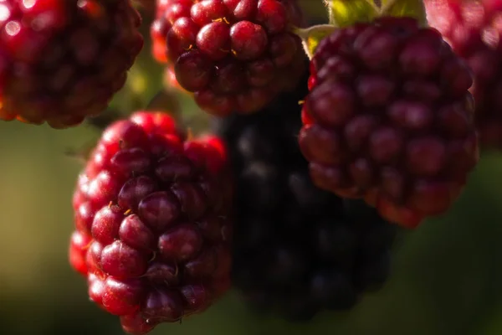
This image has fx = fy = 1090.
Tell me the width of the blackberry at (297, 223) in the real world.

16 mm

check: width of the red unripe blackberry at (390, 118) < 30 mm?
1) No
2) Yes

2) Yes

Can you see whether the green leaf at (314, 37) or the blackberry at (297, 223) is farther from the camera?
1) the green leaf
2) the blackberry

2) the blackberry

